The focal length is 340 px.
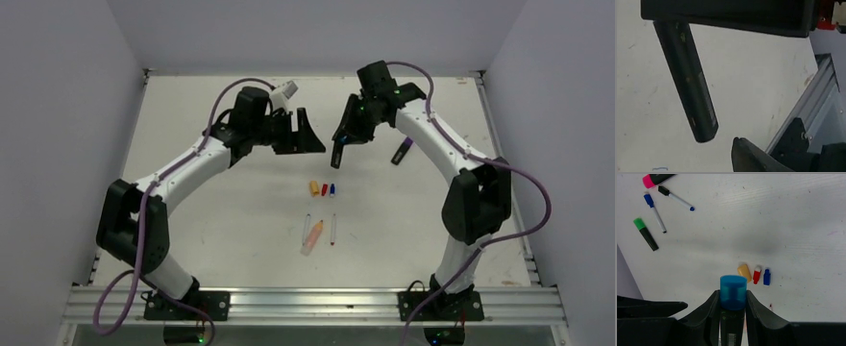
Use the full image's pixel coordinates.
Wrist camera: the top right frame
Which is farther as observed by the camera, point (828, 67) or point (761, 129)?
point (828, 67)

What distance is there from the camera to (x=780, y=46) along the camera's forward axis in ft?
2.01

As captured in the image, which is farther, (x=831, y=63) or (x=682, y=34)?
(x=831, y=63)

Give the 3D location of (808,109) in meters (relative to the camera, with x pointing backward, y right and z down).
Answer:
(-0.691, 0.145, 0.045)

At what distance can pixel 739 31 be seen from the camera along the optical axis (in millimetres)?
514

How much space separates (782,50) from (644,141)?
338 millimetres

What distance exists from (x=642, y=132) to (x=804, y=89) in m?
0.40

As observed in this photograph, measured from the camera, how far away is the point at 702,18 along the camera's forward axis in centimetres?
15.4

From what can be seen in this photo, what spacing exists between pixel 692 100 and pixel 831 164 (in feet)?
1.25

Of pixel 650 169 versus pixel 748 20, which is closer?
pixel 748 20

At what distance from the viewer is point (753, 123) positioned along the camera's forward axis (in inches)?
21.39

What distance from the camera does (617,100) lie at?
0.34 metres

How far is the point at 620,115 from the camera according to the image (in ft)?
1.12

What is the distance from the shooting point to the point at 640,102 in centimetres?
36.2

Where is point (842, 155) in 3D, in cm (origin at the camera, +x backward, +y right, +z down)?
(-51.2, 15.4, 9.7)

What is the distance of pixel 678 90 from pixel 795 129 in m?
0.47

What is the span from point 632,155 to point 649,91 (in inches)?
2.89

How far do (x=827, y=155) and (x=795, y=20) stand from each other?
1.366ft

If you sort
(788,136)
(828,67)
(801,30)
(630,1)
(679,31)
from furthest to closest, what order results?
(828,67) > (788,136) > (630,1) > (679,31) > (801,30)

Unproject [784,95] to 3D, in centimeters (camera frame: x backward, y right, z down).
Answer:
(-62.6, 9.2, 1.7)

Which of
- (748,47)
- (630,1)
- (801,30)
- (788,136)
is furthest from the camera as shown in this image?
(788,136)

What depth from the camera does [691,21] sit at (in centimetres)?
15.7

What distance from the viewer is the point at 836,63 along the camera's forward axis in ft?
2.56
